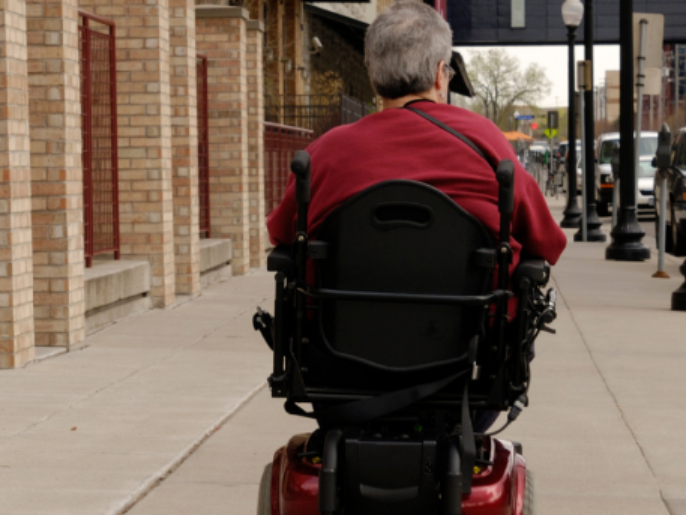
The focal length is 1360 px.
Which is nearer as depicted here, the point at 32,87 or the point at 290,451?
the point at 290,451

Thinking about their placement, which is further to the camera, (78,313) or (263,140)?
(263,140)

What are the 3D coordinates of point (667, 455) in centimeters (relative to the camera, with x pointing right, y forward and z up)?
(146, 609, -89)

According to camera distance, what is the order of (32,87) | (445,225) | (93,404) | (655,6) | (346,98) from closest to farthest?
(445,225)
(93,404)
(32,87)
(346,98)
(655,6)

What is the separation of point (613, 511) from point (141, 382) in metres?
3.62

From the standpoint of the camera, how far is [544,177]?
223 feet

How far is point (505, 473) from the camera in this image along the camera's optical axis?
3.22m

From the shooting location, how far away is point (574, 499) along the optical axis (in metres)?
5.31

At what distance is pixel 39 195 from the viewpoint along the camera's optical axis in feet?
30.3

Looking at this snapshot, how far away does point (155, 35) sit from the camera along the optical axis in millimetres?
11807

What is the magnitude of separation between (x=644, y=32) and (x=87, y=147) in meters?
8.58

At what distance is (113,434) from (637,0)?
3910 centimetres

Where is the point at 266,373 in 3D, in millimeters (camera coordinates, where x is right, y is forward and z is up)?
(-467, 8331, -706)

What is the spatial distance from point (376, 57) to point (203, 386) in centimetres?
462

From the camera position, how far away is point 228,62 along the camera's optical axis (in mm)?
15364

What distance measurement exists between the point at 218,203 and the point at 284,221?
12.2 meters

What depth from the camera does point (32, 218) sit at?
927cm

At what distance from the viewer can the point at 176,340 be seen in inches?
395

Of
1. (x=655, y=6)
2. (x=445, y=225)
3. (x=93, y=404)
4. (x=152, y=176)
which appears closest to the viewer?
(x=445, y=225)

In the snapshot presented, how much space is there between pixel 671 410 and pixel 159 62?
6204 mm

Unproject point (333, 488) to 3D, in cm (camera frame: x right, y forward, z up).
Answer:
(-2, 301, -51)

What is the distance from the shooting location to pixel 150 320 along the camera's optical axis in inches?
442

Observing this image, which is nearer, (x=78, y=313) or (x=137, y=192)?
(x=78, y=313)
